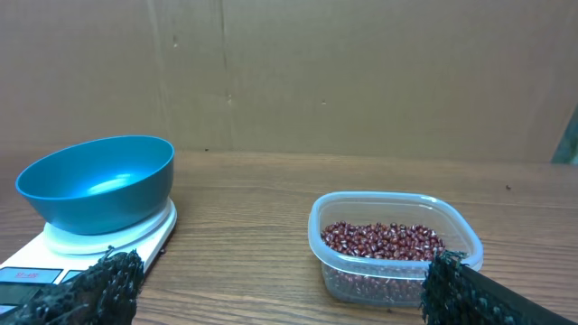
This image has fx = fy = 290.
Query: Relative distance to fingertips: is the scale located at (60, 253) or the bowl located at (91, 195) closer?
Result: the bowl
